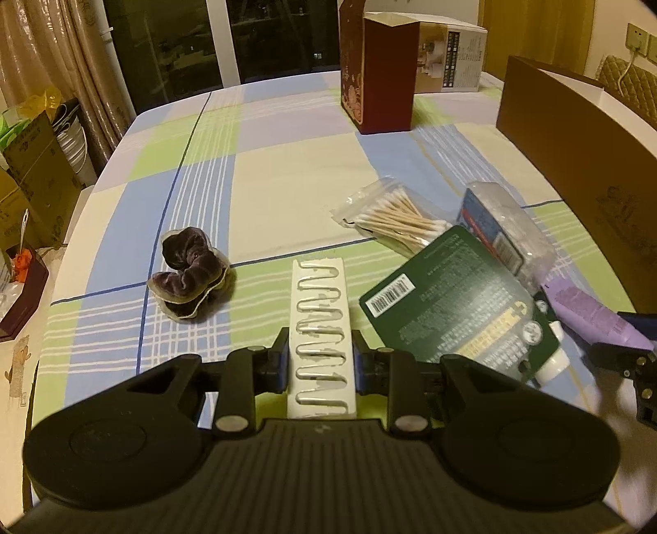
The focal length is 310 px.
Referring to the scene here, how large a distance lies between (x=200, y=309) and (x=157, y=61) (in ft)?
5.723

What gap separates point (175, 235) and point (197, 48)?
1638 mm

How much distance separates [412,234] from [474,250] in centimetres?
5.5

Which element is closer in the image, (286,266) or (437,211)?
(286,266)

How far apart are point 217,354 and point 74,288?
0.178 meters

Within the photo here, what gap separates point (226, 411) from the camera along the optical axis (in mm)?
65

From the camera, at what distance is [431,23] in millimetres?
347

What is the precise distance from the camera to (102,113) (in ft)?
3.355

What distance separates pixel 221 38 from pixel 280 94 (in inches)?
46.76

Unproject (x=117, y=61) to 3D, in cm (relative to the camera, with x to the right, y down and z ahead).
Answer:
(-105.7, -103.4, 105.9)

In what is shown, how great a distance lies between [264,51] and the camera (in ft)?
4.552

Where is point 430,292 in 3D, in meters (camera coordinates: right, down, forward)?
(0.067, 0.019, 0.181)

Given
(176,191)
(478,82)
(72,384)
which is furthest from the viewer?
(478,82)

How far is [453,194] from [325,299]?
198mm

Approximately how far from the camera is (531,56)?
538 millimetres

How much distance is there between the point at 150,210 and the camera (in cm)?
28.5

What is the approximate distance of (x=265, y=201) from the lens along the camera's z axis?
0.910 feet

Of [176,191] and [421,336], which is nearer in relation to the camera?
[421,336]

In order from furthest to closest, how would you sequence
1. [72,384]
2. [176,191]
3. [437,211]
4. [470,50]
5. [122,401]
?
1. [470,50]
2. [176,191]
3. [437,211]
4. [72,384]
5. [122,401]

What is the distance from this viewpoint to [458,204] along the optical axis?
10.30 inches

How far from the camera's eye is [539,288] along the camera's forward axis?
16.8 cm

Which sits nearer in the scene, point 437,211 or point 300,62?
point 437,211

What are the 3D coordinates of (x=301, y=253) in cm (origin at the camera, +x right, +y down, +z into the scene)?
(-1.6, -0.6, 23.5)
